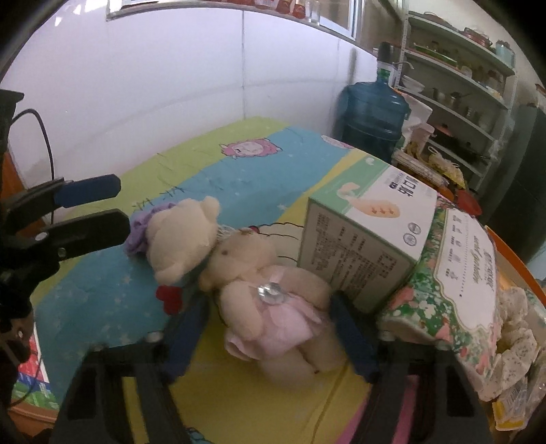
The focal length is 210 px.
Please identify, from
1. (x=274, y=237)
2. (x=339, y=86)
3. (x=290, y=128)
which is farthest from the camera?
(x=339, y=86)

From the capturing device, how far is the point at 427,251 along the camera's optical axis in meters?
0.10

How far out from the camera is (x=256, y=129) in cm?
33.7

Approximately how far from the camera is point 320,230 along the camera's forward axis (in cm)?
11.2

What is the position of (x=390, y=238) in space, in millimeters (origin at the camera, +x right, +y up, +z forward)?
(55, 0, 85)

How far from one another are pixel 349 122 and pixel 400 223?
852 mm

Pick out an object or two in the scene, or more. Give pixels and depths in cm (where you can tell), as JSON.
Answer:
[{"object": "pink dress", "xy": [273, 301], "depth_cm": 10.5}, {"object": "green-and-white carton", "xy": [365, 239], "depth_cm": 9.3}, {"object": "floral tissue pack", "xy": [454, 273]}]

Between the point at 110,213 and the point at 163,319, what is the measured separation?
8.0 cm

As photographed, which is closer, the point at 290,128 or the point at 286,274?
the point at 286,274

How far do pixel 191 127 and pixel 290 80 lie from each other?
1.022 feet

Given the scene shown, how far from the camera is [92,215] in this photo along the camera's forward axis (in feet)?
0.23

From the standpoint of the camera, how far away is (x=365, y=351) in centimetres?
6.8

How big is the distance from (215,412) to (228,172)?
0.23 m

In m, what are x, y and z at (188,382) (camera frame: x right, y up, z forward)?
(-0.049, -0.085, 0.096)

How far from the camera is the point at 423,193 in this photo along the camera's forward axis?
0.11m

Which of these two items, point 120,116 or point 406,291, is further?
point 120,116

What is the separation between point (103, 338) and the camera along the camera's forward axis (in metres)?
0.10

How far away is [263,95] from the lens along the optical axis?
40.8 centimetres
